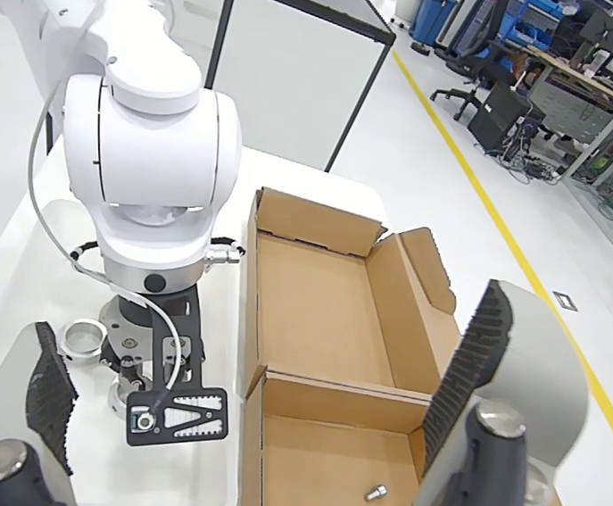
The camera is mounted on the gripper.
Is the spot at <360, 180> farther from the camera than the spot at <322, 387>? Answer yes or no.
Answer:
Yes.
Is the spot at <506, 429> farther from the camera than the spot at <292, 379>? Answer yes or no.
Answer:
No.
Is the spot at <4, 194> farther from the camera than the spot at <98, 12>? Answer yes or no.
Answer:
Yes.
